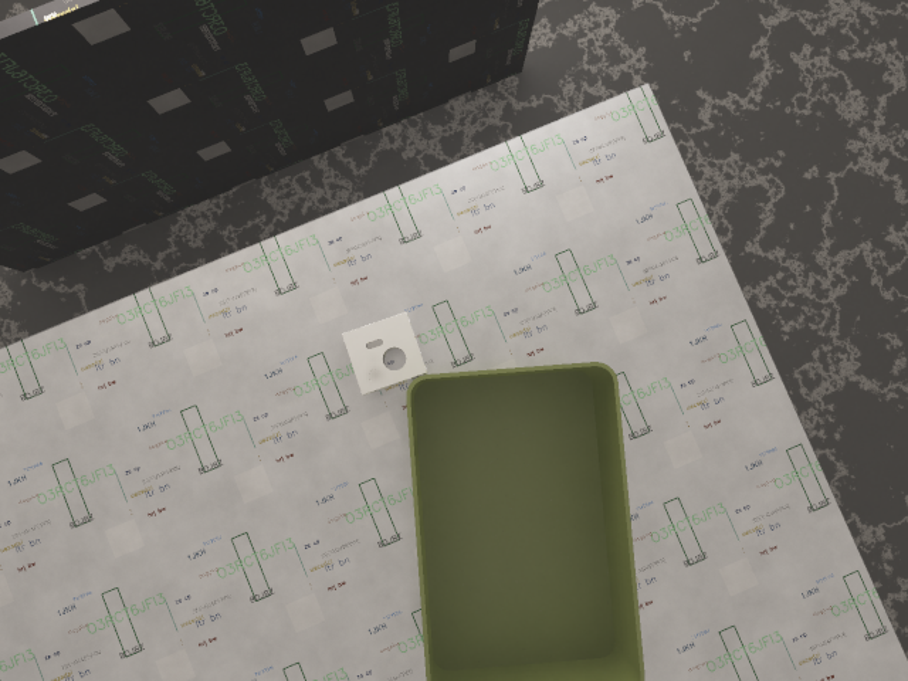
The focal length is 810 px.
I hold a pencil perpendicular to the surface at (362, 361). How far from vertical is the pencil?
Around 0 deg.
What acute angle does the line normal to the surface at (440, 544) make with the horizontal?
Around 90 deg.
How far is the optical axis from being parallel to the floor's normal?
Around 4 deg.
